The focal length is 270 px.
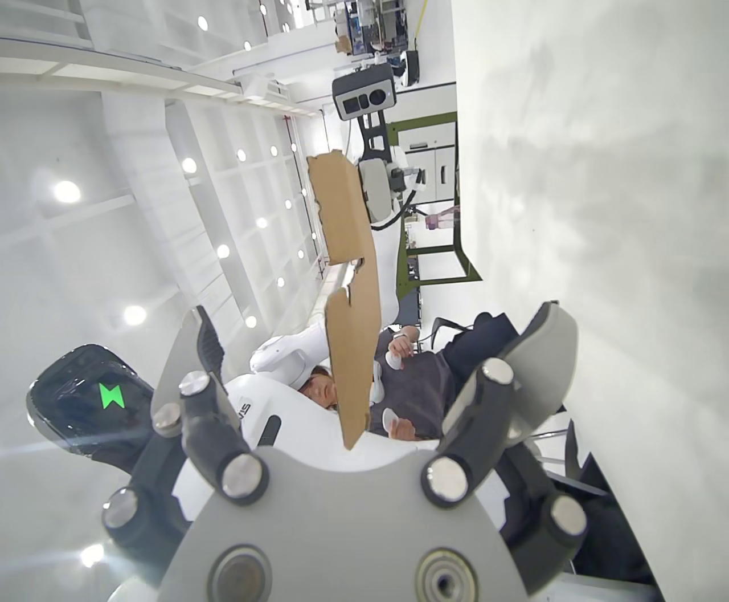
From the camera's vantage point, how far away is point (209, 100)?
192.38 inches

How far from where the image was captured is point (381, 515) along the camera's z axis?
0.05 meters

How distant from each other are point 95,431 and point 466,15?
91.3 centimetres

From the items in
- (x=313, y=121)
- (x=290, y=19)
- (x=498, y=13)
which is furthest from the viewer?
(x=313, y=121)

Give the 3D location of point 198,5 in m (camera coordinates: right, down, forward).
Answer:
(-2.838, -5.185, 4.425)

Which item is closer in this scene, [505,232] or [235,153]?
[505,232]

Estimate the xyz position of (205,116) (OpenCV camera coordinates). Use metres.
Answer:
(-2.882, -3.351, 5.021)

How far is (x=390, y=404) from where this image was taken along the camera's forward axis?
3.296 feet

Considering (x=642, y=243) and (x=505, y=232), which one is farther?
(x=505, y=232)

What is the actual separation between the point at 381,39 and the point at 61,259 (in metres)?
5.89

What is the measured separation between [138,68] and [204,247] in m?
2.79

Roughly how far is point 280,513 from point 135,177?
5.57 m

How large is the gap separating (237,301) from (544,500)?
6.26m

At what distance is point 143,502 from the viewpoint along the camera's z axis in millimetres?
58

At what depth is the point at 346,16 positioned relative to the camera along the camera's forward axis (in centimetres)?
428.8

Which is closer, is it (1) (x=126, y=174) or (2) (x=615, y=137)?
(2) (x=615, y=137)

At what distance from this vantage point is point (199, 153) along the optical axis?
4.88 meters

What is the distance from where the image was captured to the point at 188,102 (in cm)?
464.3

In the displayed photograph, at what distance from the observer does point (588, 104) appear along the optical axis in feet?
0.62

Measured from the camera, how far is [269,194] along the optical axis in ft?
22.25

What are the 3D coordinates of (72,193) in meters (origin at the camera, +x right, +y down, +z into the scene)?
(-3.907, -1.346, 3.475)

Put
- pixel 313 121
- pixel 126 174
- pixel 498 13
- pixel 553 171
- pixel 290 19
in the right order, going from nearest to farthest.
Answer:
pixel 553 171 → pixel 498 13 → pixel 126 174 → pixel 290 19 → pixel 313 121

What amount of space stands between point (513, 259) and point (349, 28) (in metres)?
5.93
